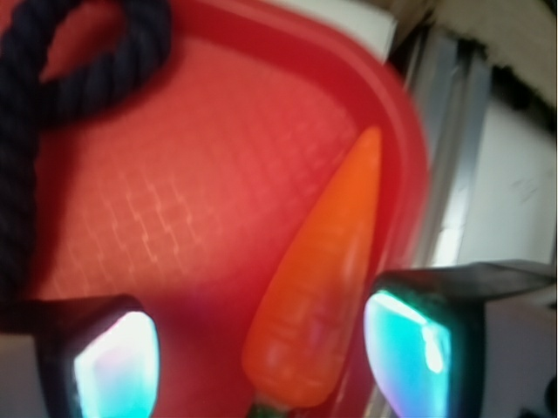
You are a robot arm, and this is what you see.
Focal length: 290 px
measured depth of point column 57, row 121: 10.3 cm.
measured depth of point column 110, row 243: 10.5 cm.
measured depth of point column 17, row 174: 8.8 cm.
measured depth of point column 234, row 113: 11.9 cm.
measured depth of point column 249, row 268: 10.8 cm.
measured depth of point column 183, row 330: 10.2 cm.
